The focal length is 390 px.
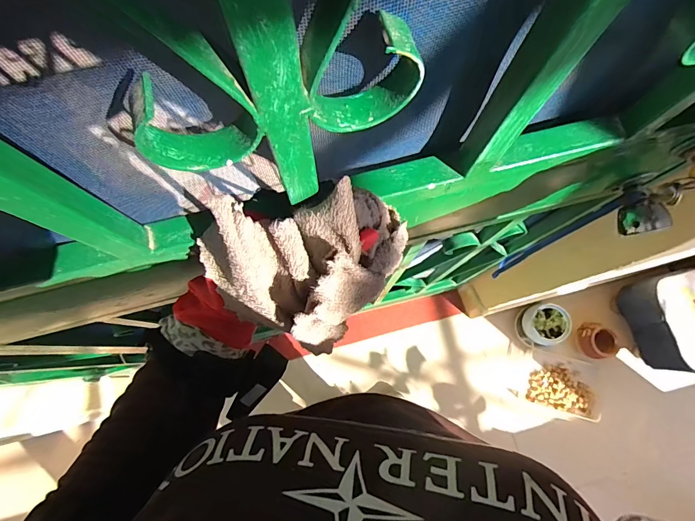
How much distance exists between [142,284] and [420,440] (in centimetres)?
27.1

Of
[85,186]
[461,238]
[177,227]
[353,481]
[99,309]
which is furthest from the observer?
[461,238]

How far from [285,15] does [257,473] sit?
0.212 meters

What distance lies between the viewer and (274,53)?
0.133m

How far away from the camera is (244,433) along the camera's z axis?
232 mm

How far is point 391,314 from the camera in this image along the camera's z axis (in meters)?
1.273

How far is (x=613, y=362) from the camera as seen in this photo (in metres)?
1.251

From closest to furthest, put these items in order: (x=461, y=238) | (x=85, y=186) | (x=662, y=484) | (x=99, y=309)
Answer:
1. (x=85, y=186)
2. (x=99, y=309)
3. (x=461, y=238)
4. (x=662, y=484)

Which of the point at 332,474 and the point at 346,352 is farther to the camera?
the point at 346,352

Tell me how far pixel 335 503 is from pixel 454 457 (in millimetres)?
74

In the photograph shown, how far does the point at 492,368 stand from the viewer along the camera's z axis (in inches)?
49.57

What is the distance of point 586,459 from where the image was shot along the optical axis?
1.203m

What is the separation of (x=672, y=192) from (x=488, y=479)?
1.156 feet

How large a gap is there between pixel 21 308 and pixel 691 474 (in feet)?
5.483

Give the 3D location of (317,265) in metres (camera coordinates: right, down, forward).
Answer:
(-0.020, 0.003, 0.246)

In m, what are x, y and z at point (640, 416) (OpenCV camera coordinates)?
(0.897, 0.480, 1.225)

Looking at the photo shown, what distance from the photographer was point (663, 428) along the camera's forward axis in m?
1.217

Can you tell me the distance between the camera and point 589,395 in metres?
1.236

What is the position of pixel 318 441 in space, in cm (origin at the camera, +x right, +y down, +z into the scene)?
(-1.7, 10.7, 22.6)

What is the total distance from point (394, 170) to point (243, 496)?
236 millimetres

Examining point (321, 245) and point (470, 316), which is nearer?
point (321, 245)

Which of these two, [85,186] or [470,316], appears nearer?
[85,186]

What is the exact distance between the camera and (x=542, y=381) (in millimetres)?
1236
